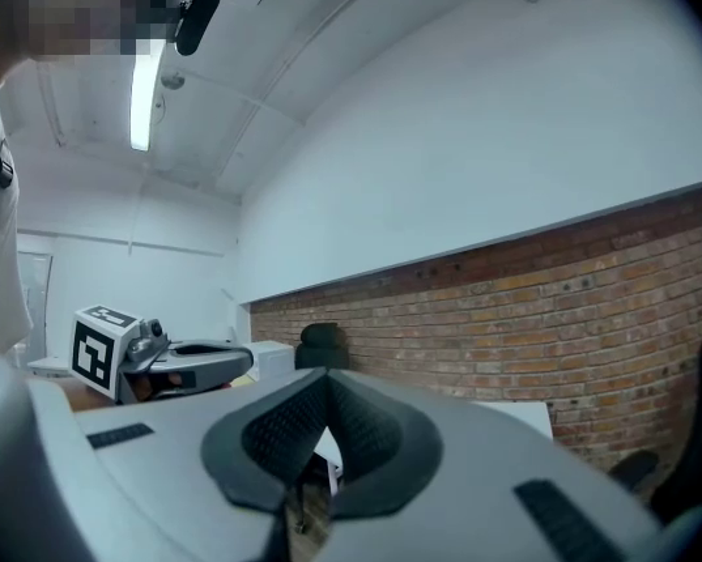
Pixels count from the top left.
<question>How far is it from the spot at x=486, y=144 over to the spot at x=156, y=293, in meters?</question>
<answer>3.56</answer>
<question>How far is it from the spot at x=266, y=285 over to the spot at x=194, y=327, in meters?</question>
<answer>1.49</answer>
<question>How far is it from the spot at x=300, y=160 over to the spot at x=398, y=320, in meters?</question>
<answer>1.71</answer>
<question>Where along the depth axis is the spot at x=300, y=160, counting from the camera, in meters?</question>
<answer>1.71</answer>
<question>Okay, how far behind the spot at x=486, y=144 does the spot at x=398, y=320 sit, in meters?</question>
<answer>0.42</answer>
